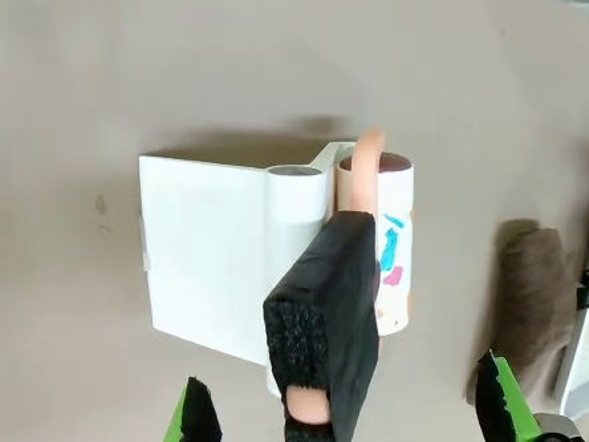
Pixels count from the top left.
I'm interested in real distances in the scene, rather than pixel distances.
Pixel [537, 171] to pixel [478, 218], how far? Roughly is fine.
As the crow flies, pixel [537, 171] to pixel [478, 218] is 8 centimeters.
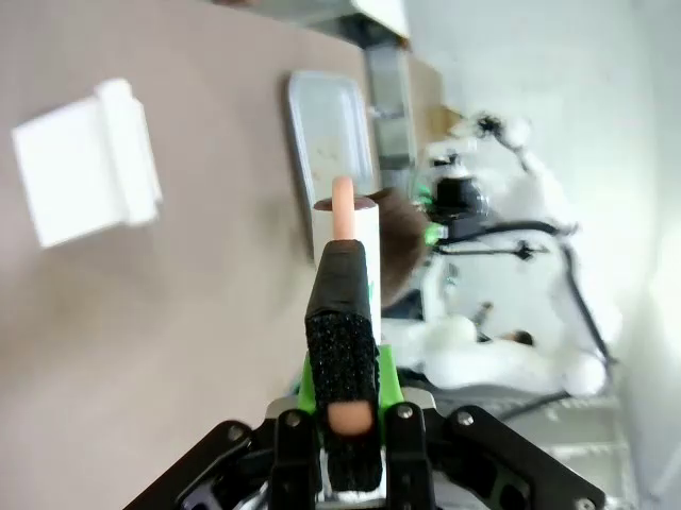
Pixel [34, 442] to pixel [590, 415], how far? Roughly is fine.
As the crow flies, pixel [34, 442] to pixel [590, 415] is 406 centimeters.
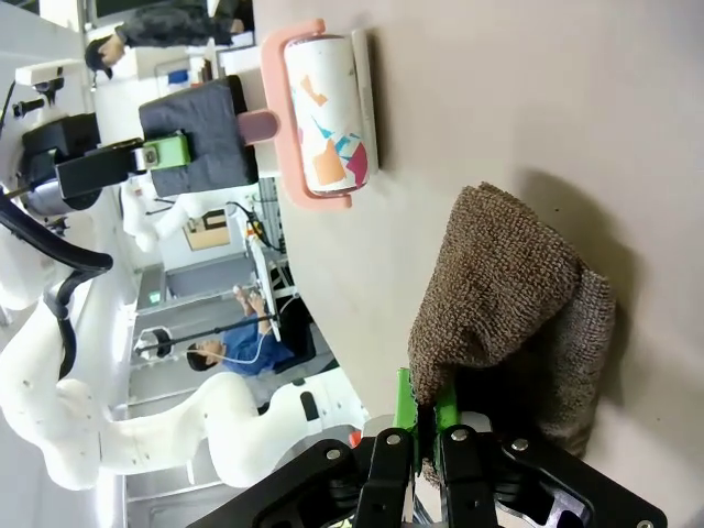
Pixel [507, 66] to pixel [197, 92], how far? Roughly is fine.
As the crow flies, pixel [507, 66] to pixel [197, 92] is 21 centimeters.
